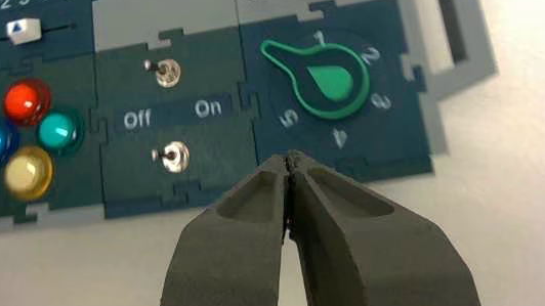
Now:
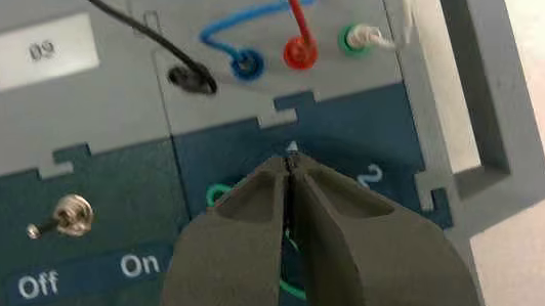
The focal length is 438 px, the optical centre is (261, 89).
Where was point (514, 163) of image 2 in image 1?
[471, 51]
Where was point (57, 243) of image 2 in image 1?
[154, 90]
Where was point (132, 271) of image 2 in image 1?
[202, 112]
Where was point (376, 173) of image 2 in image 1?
[374, 53]
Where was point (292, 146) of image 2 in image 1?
[318, 35]
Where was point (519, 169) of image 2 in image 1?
[474, 56]
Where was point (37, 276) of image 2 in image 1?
[137, 112]
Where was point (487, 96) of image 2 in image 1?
[453, 9]
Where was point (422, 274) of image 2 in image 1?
on the gripper
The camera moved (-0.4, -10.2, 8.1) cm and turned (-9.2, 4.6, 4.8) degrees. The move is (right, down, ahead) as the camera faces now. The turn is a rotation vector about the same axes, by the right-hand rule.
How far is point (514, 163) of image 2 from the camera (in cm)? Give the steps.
Same point in image 1: (471, 51)
Lens distortion: small
Corrected for the turn = (471, 51) rotated by (9.2, -4.6, -4.8) degrees = (428, -35)
Shift in y = -35 - 163 = -198 px
Pixels from centre = -35 - 89 = -124 px
Depth = (focal length · move down - pixels from centre · move ahead) / shift = (438 · (-10.2) - (-124) · 8.1) / (-198) = (-4467.6 - (-1004.4)) / (-198) = -3463.2 / (-198) = 17.5 cm
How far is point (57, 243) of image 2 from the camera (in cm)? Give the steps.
Same point in image 1: (154, 90)
Lens distortion: small
Corrected for the turn = (154, 90) rotated by (9.2, -4.6, -4.8) degrees = (112, 29)
Shift in y = 29 - 243 = -214 px
Pixels from centre = 29 - 89 = -60 px
Depth = (focal length · move down - pixels from centre · move ahead) / shift = (438 · (-10.2) - (-60) · 8.1) / (-214) = (-4467.6 - (-486)) / (-214) = -3981.6 / (-214) = 18.6 cm
